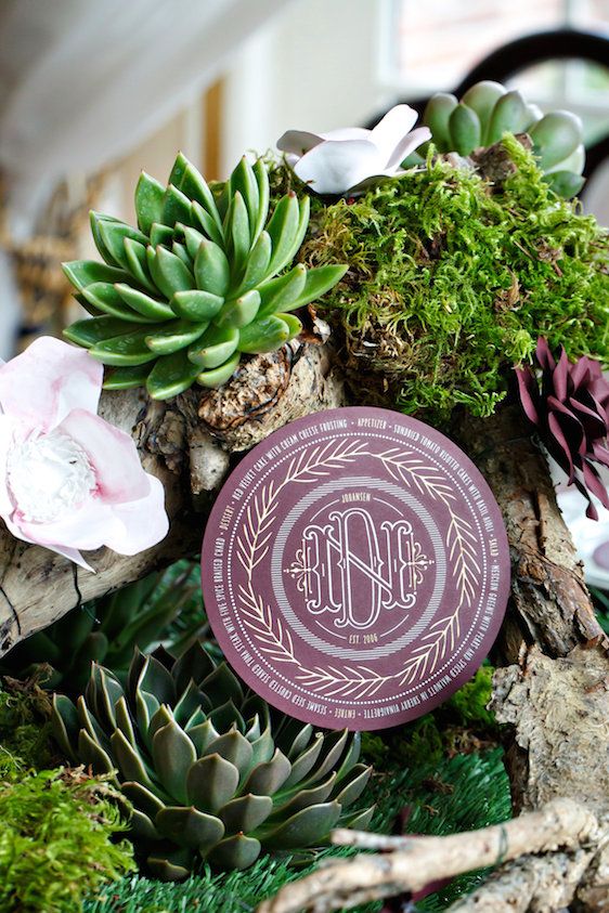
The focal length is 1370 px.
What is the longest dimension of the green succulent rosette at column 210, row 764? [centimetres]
~11.5 centimetres.
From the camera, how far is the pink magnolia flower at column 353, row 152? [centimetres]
~50.0 centimetres.
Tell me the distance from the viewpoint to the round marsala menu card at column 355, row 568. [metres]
~0.503 metres.
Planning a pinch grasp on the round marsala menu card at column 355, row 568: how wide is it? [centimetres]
~11.3 centimetres.
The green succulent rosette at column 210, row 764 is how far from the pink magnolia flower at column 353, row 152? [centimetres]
~22.4 centimetres.
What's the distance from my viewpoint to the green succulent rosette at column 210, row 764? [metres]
~0.448 metres.
